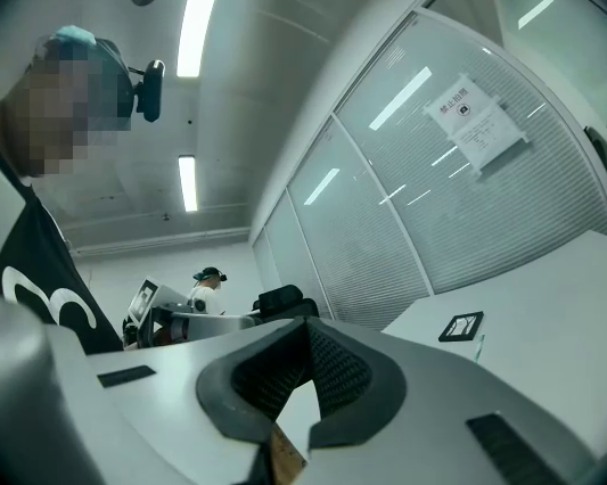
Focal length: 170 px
* **pixel column 298, row 229 depth value:** 2.0 metres.
* **est. distance pixel column 304, row 269 to pixel column 298, row 229:** 0.5 metres.
* **camera depth of pixel column 358, row 164:** 1.2 metres.
